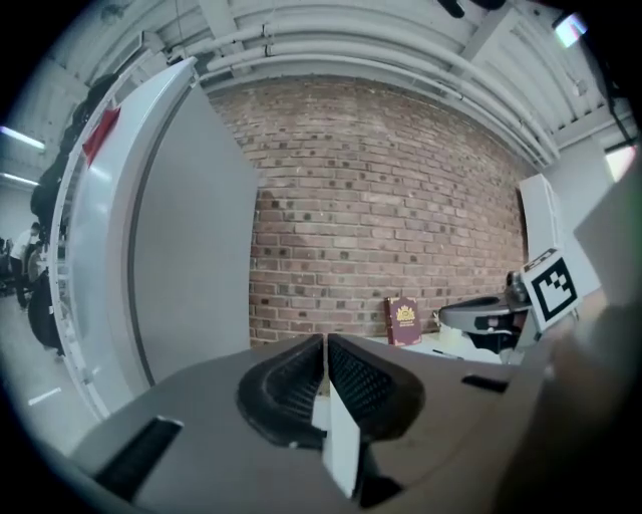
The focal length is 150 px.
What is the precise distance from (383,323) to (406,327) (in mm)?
125

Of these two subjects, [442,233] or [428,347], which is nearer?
[428,347]

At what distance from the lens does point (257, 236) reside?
2.297 ft

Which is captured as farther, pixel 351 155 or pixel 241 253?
pixel 351 155

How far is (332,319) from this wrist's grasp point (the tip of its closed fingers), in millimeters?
633

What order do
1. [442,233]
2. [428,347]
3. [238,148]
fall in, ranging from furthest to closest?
1. [442,233]
2. [428,347]
3. [238,148]

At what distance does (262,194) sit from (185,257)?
0.539 m

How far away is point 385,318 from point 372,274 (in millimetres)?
236

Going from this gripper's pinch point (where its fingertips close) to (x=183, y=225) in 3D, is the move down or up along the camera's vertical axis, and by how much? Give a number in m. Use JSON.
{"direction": "up", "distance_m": 0.123}

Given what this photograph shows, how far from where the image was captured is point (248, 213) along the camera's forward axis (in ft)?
1.885

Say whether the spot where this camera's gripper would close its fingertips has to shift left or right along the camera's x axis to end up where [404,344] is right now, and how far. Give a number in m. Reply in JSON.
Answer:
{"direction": "right", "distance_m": 0.349}

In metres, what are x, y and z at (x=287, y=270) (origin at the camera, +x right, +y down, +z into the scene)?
(-0.163, 0.064, 0.696)

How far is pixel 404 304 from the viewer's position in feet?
2.089

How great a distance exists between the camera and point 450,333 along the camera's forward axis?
529 millimetres

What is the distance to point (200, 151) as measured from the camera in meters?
0.261

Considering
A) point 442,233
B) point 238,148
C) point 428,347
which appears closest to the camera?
point 238,148

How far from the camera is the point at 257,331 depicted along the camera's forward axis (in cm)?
68.4

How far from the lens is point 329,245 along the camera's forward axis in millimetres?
702

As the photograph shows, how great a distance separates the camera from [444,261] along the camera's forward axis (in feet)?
2.308

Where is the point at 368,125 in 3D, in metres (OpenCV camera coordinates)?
(0.279, -0.788, 0.719)

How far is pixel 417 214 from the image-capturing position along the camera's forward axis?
709 millimetres

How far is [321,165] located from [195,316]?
0.813m

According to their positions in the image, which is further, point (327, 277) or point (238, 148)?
point (327, 277)

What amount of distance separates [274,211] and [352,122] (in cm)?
71.1

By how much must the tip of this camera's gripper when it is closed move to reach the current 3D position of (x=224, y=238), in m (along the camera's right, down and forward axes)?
(-0.317, -0.112, 0.316)

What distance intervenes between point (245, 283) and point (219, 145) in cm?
50.8

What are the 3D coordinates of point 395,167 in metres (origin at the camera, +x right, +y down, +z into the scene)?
(0.405, -0.496, 0.714)
